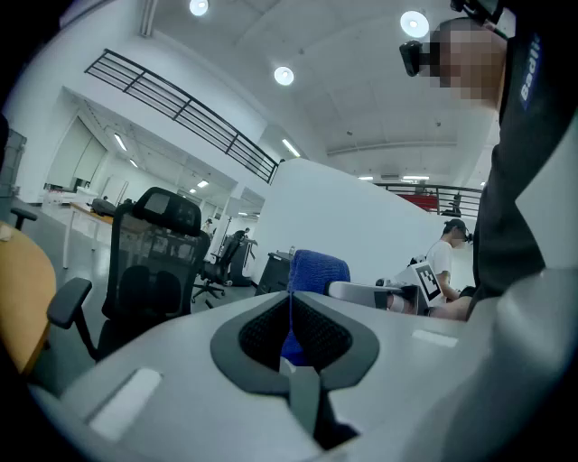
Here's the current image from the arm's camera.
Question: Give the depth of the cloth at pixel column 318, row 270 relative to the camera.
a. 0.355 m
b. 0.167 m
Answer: b. 0.167 m

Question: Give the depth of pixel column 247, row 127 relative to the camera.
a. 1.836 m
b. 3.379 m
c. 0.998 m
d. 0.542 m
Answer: b. 3.379 m

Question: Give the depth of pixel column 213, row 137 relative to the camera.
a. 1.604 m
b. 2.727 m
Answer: b. 2.727 m

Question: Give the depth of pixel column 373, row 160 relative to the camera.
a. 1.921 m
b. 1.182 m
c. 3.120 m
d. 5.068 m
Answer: d. 5.068 m

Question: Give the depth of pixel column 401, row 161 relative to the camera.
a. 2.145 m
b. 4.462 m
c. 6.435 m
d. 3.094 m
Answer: b. 4.462 m

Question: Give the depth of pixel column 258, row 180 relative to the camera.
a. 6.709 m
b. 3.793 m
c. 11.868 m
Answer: b. 3.793 m

